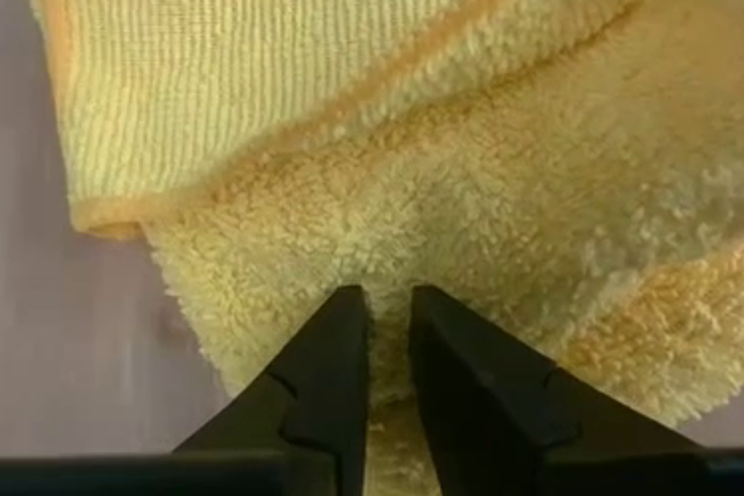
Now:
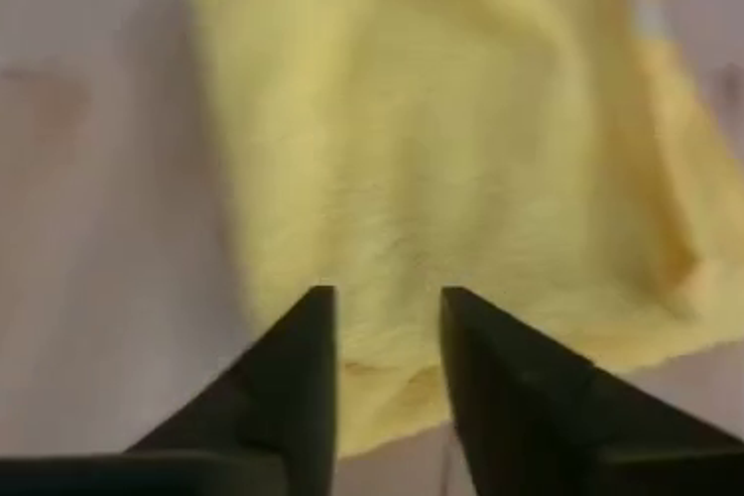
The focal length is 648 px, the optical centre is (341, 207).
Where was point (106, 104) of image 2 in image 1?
out of view
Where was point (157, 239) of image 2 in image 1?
[75, 364]
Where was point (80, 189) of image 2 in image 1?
out of view
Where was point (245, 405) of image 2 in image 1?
on the gripper
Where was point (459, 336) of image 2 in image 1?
on the gripper
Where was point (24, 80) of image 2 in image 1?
out of view
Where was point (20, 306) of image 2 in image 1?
out of view
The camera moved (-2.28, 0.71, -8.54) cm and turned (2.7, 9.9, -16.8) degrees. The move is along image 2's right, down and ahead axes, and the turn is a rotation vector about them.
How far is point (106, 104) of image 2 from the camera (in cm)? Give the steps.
In image 1: out of view, so can't triangulate
Estimated depth: about 21.1 cm
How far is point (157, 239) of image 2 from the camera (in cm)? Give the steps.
In image 1: (75, 364)
Lens distortion: small
Without the rotation = (75, 364) rotated by (-2.7, -9.9, 16.8) degrees = (-114, 303)
Shift in x = -114 - 157 = -271 px
Pixels from centre = -114 - 341 = -455 px
Depth = (focal length * move right - pixels from centre * move ahead) / shift = (648 * (-2.28) - (-455) * (-8.54)) / (-271) = (-1477.44 - 3885.7) / (-271) = -5363.14 / (-271) = 19.8 cm
